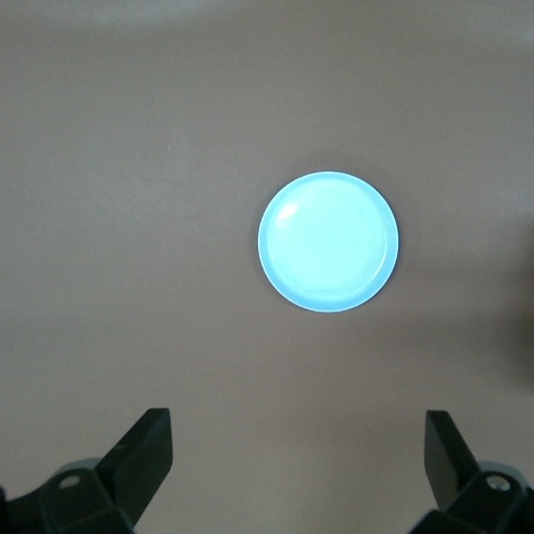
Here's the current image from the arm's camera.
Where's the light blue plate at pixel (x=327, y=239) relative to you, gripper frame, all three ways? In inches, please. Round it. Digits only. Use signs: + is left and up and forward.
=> [-1, +3, +17]
